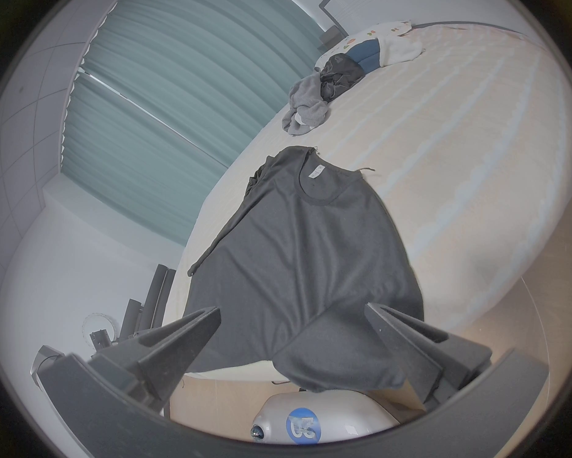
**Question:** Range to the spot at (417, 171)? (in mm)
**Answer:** Depth: 141 millimetres.

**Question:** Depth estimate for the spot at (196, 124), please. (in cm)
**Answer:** Roughly 129.7 centimetres from the viewpoint.

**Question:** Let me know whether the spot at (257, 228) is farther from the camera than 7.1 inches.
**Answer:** Yes

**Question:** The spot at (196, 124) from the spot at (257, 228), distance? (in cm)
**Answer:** It comes to 164.6 centimetres.

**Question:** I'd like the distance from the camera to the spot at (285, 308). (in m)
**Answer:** Close to 0.185 metres.

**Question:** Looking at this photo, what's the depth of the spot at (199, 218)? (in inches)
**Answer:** Around 46.5 inches.

